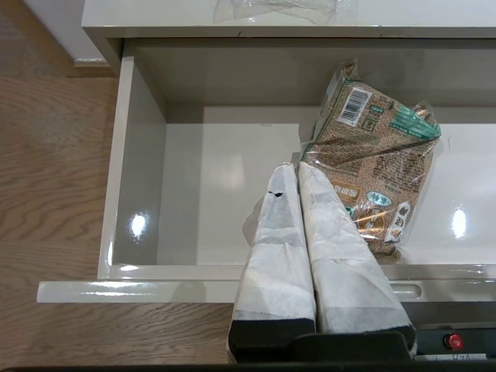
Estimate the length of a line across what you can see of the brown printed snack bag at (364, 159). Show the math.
Physical size ≈ 17.9 cm
Endpoints: (309, 141), (425, 179)
Size in pixels = sqrt((425 - 309)^2 + (179 - 141)^2) = 122 px
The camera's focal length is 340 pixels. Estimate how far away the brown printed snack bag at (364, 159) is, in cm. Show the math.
Distance = focal length * physical size / size in pixels = 340 * 17.9 / 122 = 49.9 cm
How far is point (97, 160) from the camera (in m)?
0.993
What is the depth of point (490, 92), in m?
0.530
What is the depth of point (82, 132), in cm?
101.7
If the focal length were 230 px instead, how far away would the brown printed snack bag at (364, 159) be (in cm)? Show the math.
Distance = focal length * physical size / size in pixels = 230 * 17.9 / 122 = 33.7 cm
